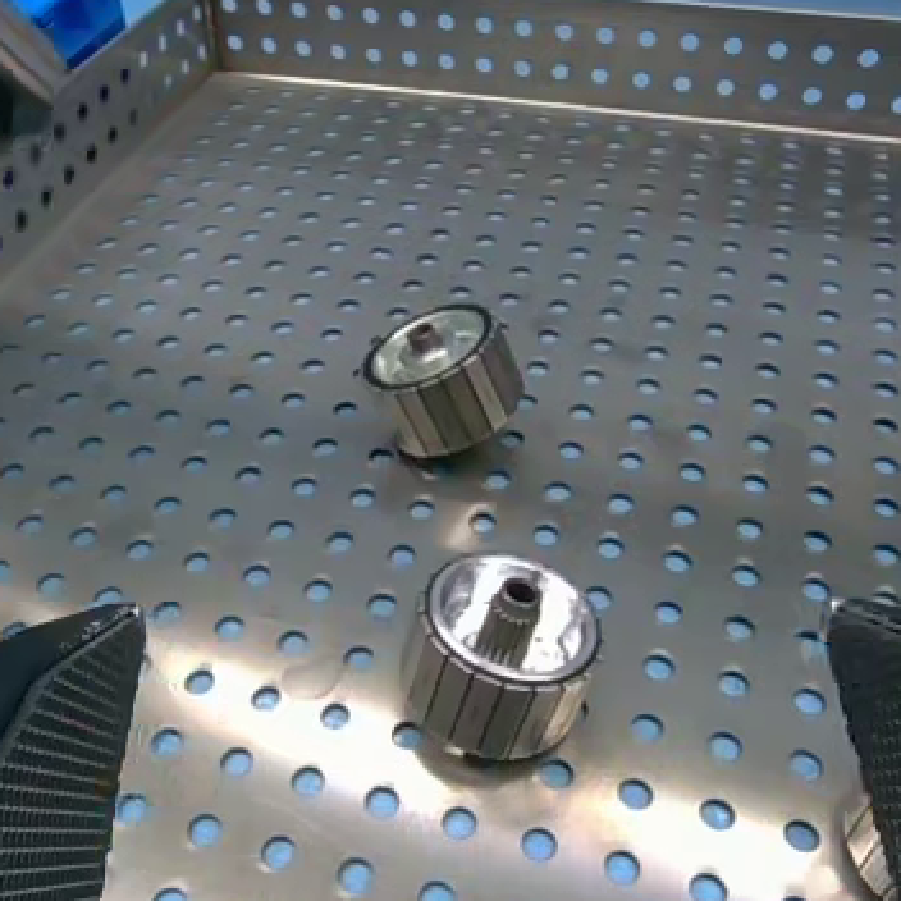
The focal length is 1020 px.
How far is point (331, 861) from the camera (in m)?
0.200
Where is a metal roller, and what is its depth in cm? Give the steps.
Position in the image: (502, 646)
Edges: (476, 756), (526, 558)
Size in pixels = √((526 - 476)² + (756 - 558)²) = 204 px
Actual size ≈ 4.2 cm
Distance = focal length × actual size / size in pixels = 1020 × 4.2 / 204 = 21.0 cm
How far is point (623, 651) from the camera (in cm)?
23.3
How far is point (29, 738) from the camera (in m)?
0.074
